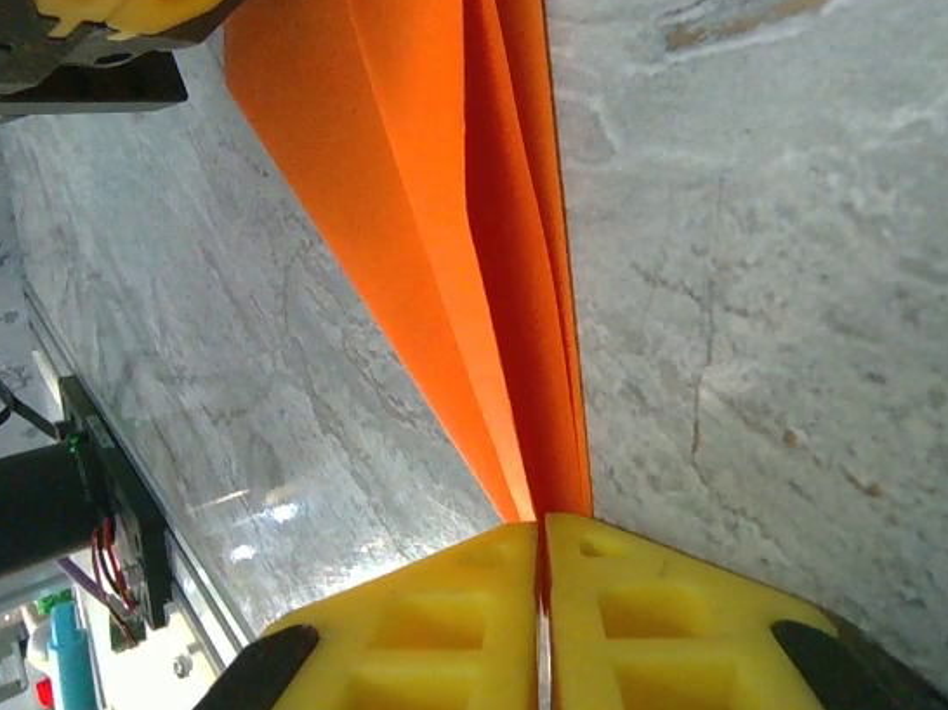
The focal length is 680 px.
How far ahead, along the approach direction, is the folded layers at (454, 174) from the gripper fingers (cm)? Something like 2.8 cm.
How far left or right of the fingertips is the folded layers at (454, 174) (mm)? Probably 14 mm to the left.
